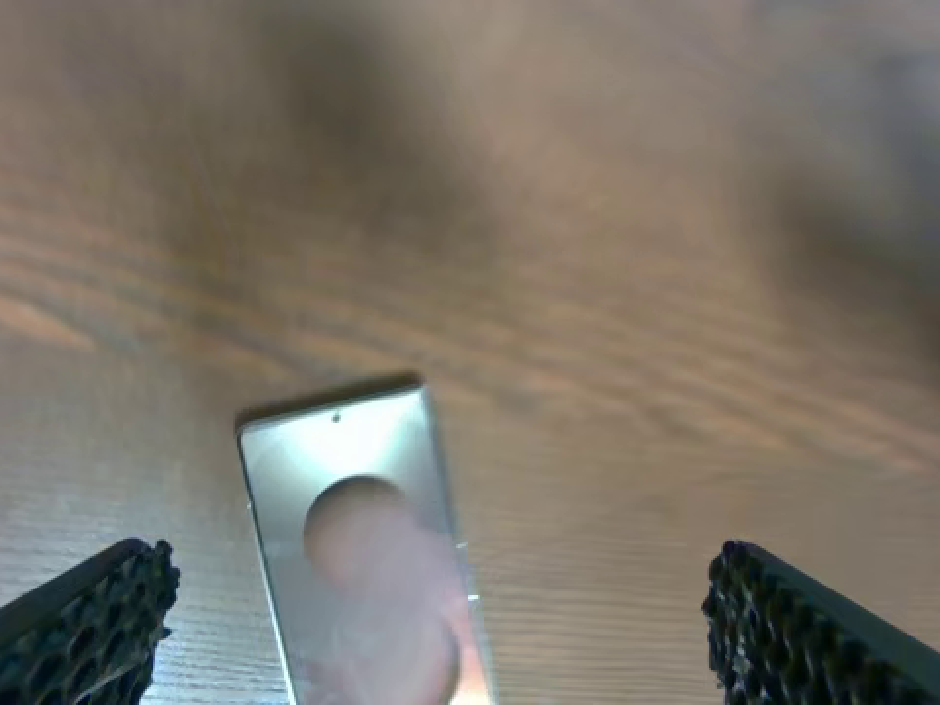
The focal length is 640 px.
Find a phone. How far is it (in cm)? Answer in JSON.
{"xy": [373, 598], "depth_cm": 24.9}
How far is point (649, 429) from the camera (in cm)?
30.9
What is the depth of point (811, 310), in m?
0.354
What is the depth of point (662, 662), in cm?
29.8
